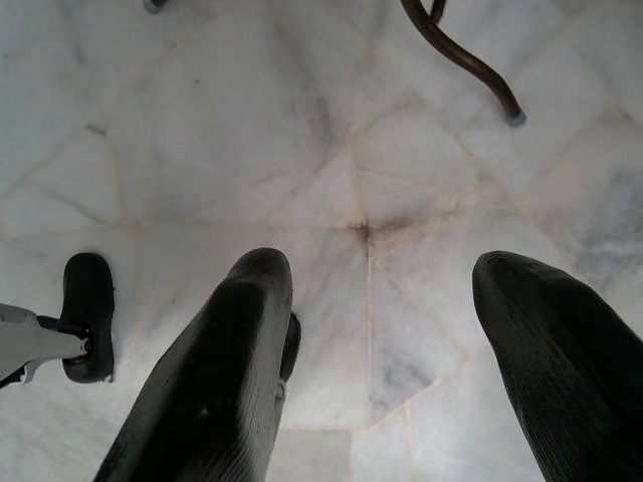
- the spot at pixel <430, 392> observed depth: 64 cm
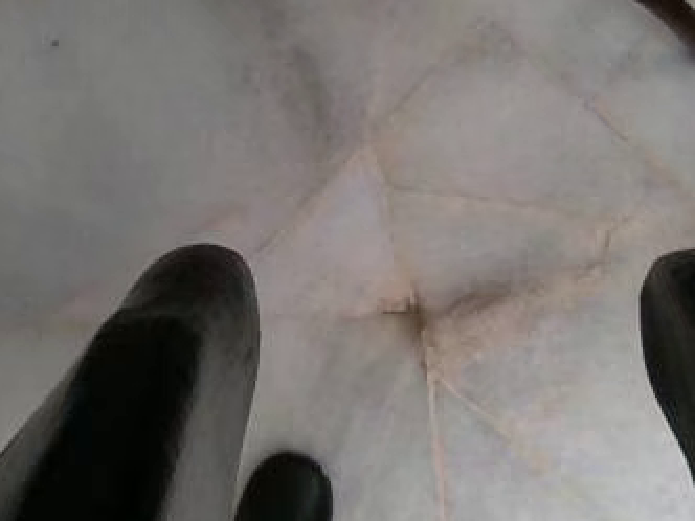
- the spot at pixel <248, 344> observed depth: 10 cm
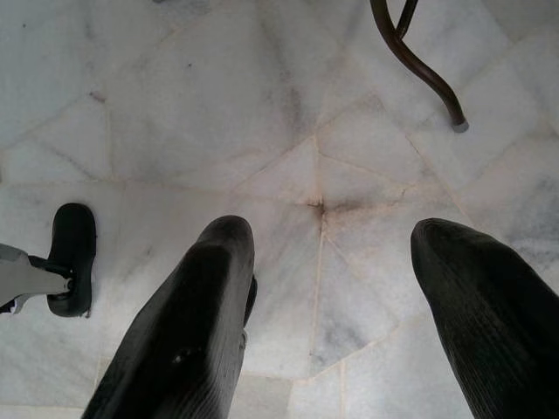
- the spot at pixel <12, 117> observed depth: 65 cm
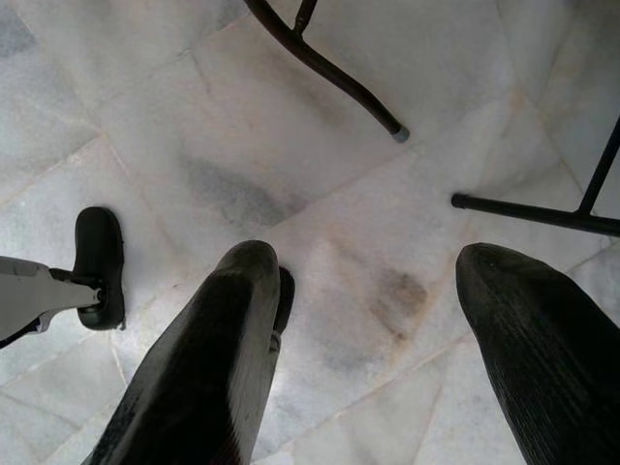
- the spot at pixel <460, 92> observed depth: 66 cm
